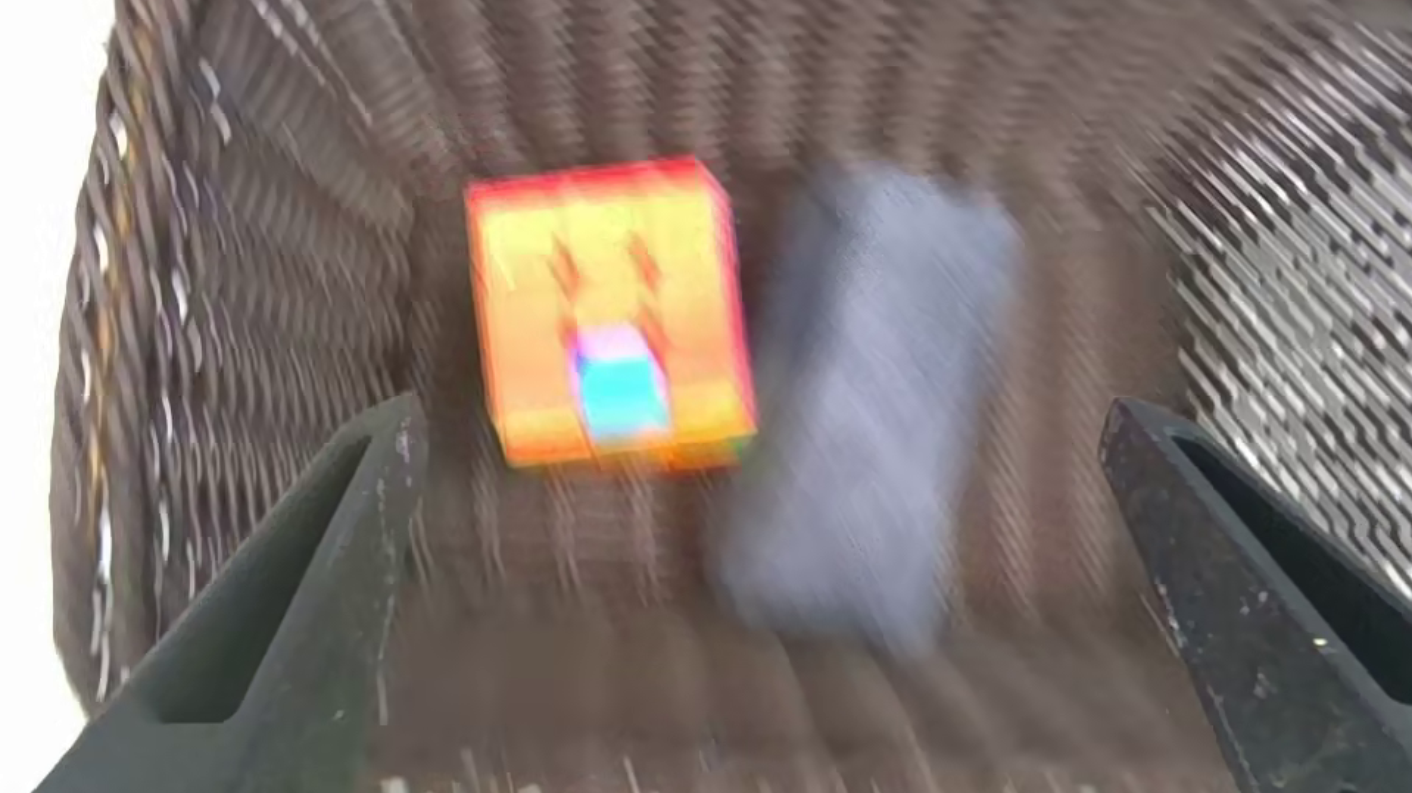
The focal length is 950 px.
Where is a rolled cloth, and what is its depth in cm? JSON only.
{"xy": [873, 395], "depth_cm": 23.9}
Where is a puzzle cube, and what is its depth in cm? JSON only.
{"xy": [607, 317], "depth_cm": 23.3}
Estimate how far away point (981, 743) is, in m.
0.195
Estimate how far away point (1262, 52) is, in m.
0.236
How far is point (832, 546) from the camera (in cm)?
23.3
